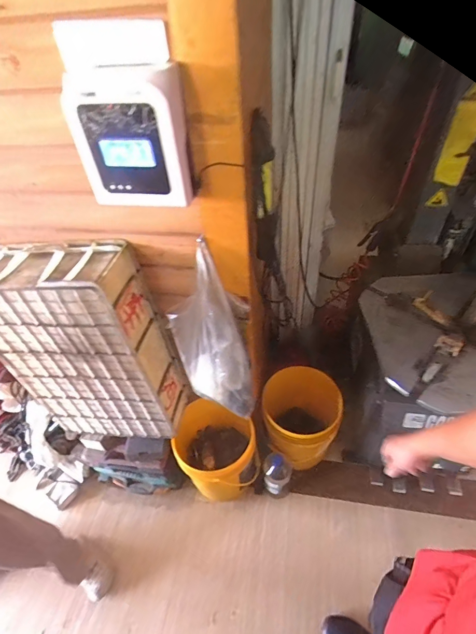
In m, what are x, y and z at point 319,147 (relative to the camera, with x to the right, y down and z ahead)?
(0.216, -0.449, 0.903)

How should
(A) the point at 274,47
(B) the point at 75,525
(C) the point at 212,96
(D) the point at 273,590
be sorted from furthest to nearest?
(B) the point at 75,525 > (D) the point at 273,590 > (A) the point at 274,47 > (C) the point at 212,96

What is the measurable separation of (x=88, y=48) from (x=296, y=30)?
391 mm

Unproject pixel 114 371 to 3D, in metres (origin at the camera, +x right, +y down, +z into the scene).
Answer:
(-0.336, 0.149, 0.928)

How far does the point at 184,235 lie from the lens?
767 millimetres

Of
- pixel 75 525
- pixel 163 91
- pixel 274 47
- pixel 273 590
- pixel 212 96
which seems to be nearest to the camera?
pixel 163 91

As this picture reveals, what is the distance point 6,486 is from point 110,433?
0.641m

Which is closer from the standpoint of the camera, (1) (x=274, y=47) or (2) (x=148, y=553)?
(1) (x=274, y=47)

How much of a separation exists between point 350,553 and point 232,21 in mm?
1450

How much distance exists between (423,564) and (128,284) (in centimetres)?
77.8

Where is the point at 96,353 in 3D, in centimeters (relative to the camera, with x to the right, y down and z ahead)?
(-36.3, 9.4, 87.4)

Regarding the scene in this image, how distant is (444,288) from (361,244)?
1.365 feet

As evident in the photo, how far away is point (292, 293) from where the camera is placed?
132.8cm

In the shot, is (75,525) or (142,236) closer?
(142,236)

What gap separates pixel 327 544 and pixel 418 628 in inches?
36.36

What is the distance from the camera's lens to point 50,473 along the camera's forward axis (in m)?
1.383

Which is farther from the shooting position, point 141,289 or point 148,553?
point 148,553

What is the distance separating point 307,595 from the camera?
109.2 cm

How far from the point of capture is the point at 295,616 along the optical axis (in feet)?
3.473

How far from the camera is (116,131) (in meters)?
0.538

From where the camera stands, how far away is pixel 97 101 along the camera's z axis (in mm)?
509

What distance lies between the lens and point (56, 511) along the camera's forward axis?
131.1 cm

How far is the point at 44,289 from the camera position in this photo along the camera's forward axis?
2.406 feet
